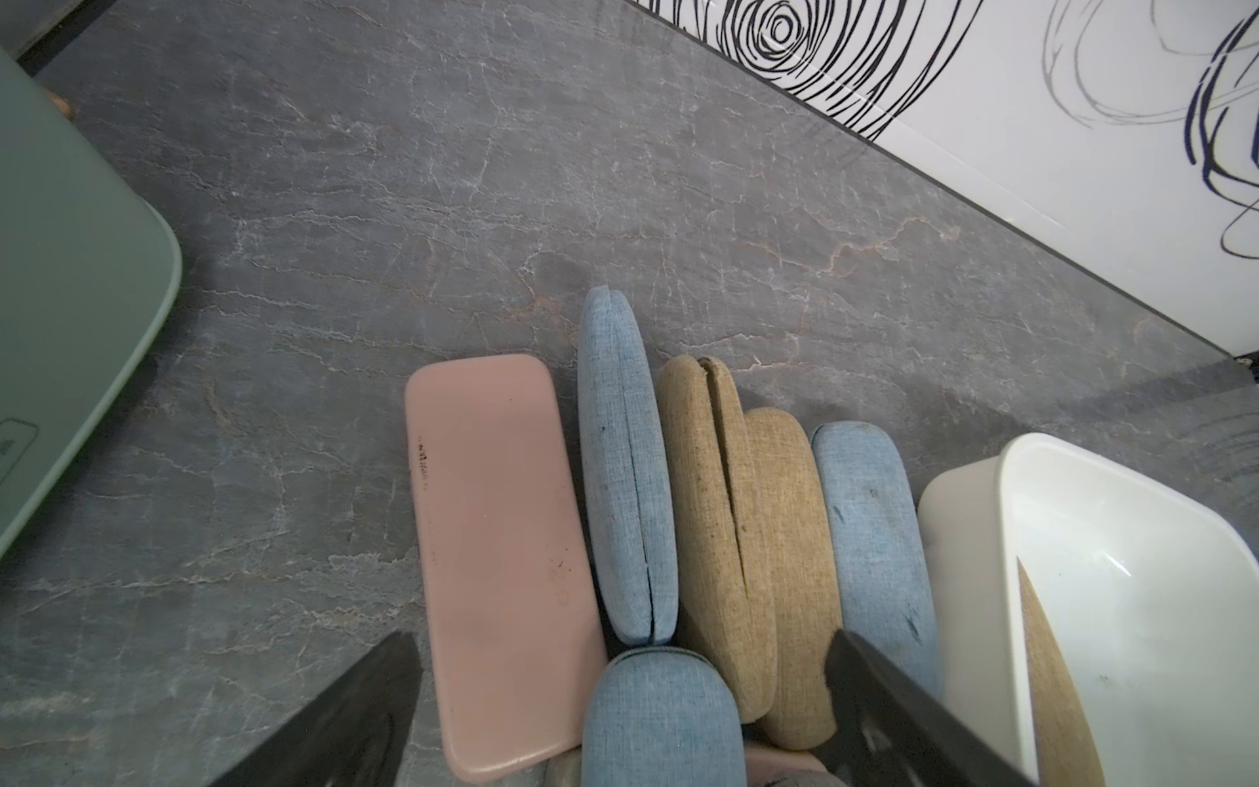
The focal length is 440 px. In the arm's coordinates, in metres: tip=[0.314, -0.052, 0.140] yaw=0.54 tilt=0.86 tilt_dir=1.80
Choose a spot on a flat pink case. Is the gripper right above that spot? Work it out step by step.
Flat pink case: pixel (490, 545)
Spot straight below the gripper: (542, 607)
Gap right in the image ~ -0.023 m
Gap up in the image ~ 0.023 m
Image right, in the arm's axes = (cos(yaw), sin(yaw)) = (cos(0.54), sin(0.54)) = (0.858, 0.514)
Image up, in the arm's axes = (-sin(yaw), cos(yaw)) = (-0.514, 0.858)
Move = gap right * image right + gap up * image up = -0.023 * (0.858, 0.514) + 0.023 * (-0.514, 0.858) = (-0.032, 0.008) m
Target = tip + move = (0.314, -0.052) + (-0.032, 0.008) = (0.282, -0.044) m
Distance to move = sqrt((-0.032)**2 + 0.008**2) = 0.033 m
Lined up (within 0.02 m)? 0.033 >= 0.02, so no
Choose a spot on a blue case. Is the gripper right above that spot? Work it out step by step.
Blue case: pixel (624, 463)
Spot straight below the gripper: (542, 607)
Gap right in the image ~ 0.027 m
Gap up in the image ~ 0.054 m
Image right, in the arm's axes = (cos(yaw), sin(yaw)) = (cos(0.54), sin(0.54)) = (0.858, 0.514)
Image up, in the arm's axes = (-sin(yaw), cos(yaw)) = (-0.514, 0.858)
Move = gap right * image right + gap up * image up = 0.027 * (0.858, 0.514) + 0.054 * (-0.514, 0.858) = (-0.005, 0.060) m
Target = tip + move = (0.314, -0.052) + (-0.005, 0.060) = (0.309, 0.008) m
Distance to move = sqrt((-0.005)**2 + 0.060**2) = 0.060 m
Lined up (within 0.02 m)? 0.060 >= 0.02, so no
